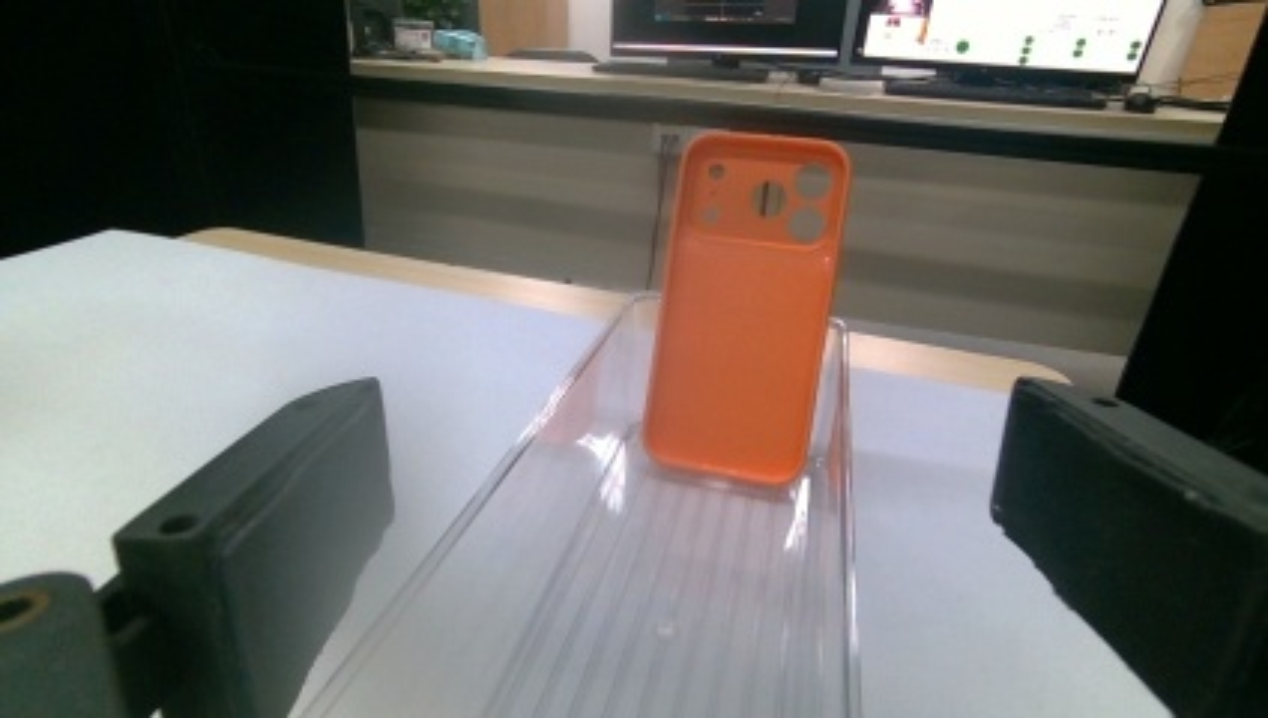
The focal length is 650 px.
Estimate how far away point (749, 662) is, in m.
0.216
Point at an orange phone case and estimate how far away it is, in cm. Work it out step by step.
Position in the image: (743, 306)
Opposite edges: (721, 475), (770, 135)
Size in pixels = √((770 - 721)² + (475 - 135)²) = 344 px
Physical size ≈ 15.4 cm
Depth = focal length × physical size / size in pixels = 650 × 15.4 / 344 = 29.1 cm
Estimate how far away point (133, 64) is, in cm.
118.4
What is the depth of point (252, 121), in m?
1.343
